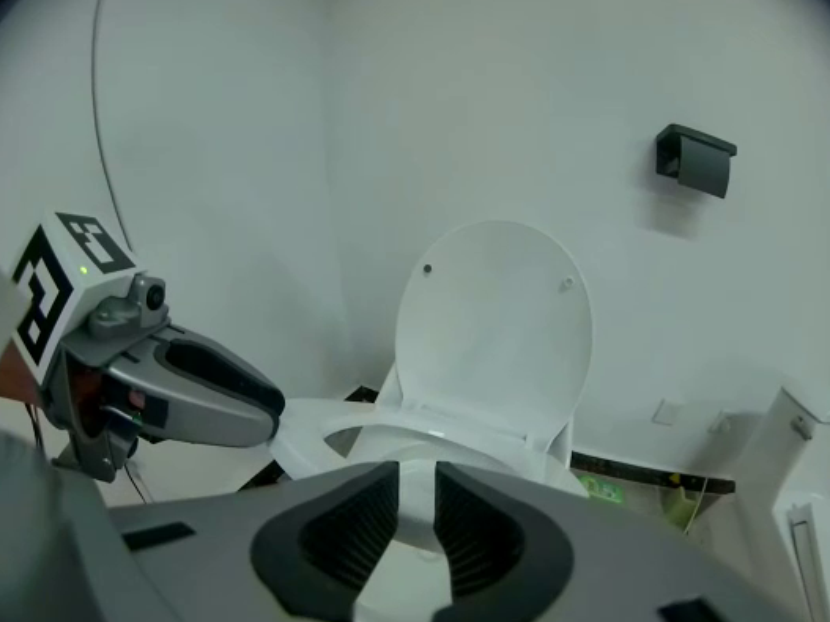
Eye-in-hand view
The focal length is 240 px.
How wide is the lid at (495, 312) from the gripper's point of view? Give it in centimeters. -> about 36.1cm
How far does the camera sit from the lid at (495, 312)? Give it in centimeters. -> about 41.6cm
